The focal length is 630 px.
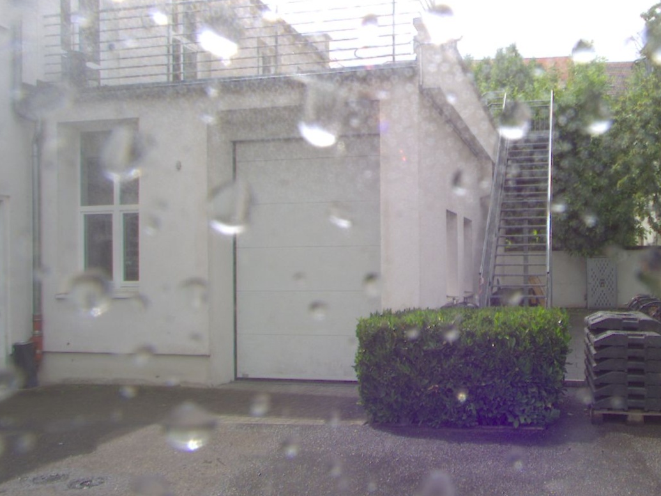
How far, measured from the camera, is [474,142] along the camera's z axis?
1127cm

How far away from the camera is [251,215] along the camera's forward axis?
9560mm

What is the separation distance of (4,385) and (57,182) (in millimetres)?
2812

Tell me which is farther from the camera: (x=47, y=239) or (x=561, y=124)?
(x=561, y=124)

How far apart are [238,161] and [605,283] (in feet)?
38.5

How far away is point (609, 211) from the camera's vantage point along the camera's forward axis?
17.0m

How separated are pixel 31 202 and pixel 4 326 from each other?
173 cm

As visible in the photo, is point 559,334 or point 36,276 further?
point 36,276

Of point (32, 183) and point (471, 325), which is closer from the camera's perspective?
point (471, 325)

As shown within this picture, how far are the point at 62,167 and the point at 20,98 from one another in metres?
1.01

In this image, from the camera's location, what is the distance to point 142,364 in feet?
30.6

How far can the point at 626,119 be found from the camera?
1258 centimetres

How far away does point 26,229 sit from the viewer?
9876mm

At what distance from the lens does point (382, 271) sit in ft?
27.2

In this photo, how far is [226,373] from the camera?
9.30 m

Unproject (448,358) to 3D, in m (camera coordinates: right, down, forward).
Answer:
(1.10, 0.99, 5.74)

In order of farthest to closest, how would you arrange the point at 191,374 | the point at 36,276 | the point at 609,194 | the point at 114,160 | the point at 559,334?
the point at 609,194
the point at 114,160
the point at 36,276
the point at 191,374
the point at 559,334

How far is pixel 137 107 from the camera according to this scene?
30.8 ft

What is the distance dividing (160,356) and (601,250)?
12584 mm

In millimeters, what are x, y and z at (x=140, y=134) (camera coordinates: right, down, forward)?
(-2814, -1649, 10142)

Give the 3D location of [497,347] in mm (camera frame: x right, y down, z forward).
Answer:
(1520, 874, 5550)

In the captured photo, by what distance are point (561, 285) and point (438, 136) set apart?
10527 millimetres

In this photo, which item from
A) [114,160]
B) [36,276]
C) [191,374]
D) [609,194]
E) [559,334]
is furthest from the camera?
[609,194]
